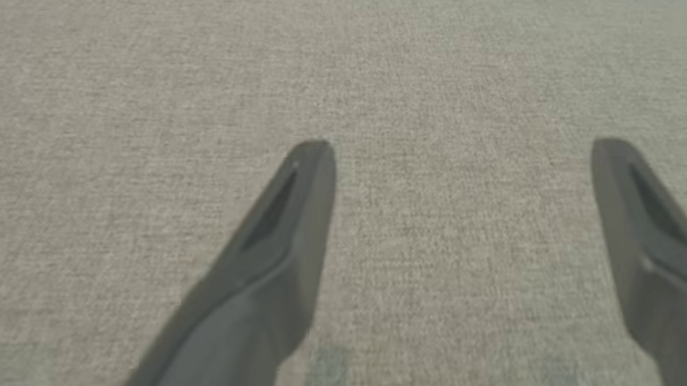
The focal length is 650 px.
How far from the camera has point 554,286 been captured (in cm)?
15.5

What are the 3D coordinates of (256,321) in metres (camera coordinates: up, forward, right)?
(-0.014, 0.081, -0.009)

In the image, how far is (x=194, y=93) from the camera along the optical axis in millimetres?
216

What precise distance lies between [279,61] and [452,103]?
6.4cm

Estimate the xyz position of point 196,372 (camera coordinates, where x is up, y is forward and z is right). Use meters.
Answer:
(-0.018, 0.075, -0.014)

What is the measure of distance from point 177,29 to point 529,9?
0.467 feet

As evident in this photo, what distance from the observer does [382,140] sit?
196 millimetres

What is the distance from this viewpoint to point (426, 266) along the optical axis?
16.1 cm

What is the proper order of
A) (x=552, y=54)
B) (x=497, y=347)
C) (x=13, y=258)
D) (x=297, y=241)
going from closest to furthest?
(x=297, y=241)
(x=497, y=347)
(x=13, y=258)
(x=552, y=54)

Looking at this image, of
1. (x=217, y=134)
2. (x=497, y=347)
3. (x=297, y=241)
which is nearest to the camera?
(x=297, y=241)

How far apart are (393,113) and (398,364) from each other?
3.40 inches

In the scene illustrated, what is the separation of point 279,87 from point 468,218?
0.082 metres

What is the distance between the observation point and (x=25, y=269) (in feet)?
0.545

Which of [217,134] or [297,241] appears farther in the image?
[217,134]

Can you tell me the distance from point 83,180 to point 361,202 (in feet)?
0.237

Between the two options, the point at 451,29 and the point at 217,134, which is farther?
the point at 451,29

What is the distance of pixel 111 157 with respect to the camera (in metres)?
0.194

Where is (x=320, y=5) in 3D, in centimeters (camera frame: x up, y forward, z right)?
(7.8, 27.3, -1.1)

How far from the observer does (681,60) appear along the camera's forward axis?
0.232m

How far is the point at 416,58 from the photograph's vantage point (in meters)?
0.233

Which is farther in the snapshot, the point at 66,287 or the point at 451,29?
the point at 451,29

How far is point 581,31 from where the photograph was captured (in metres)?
0.253

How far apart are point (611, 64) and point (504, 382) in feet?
0.463
